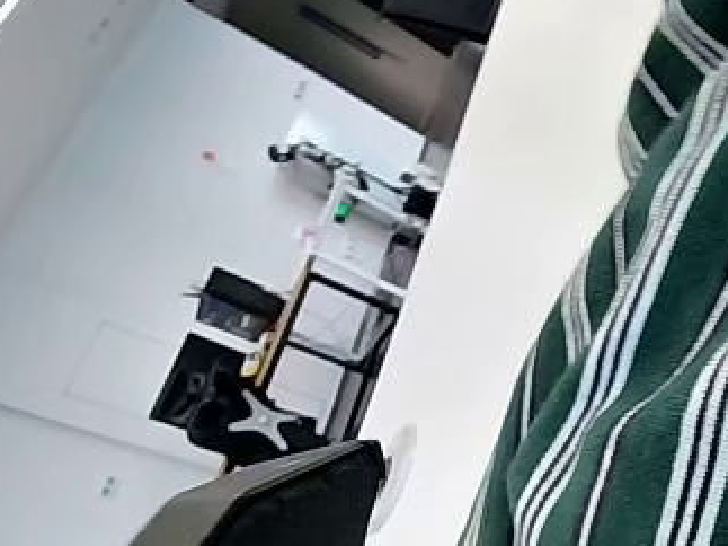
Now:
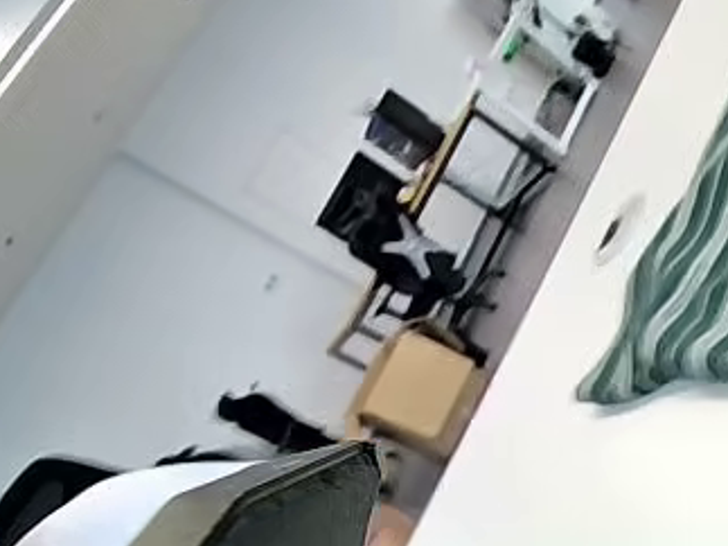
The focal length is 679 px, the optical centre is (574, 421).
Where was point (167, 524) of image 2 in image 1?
on the gripper
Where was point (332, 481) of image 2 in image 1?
on the gripper
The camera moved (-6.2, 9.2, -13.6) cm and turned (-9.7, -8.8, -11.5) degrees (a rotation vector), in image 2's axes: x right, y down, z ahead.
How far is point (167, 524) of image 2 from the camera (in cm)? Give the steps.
Match in image 1: it moves with the camera, so can't triangulate
Depth: about 6.6 cm
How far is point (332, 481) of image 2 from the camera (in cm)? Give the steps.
Match in image 1: it moves with the camera, so can't triangulate
Depth: about 8.5 cm
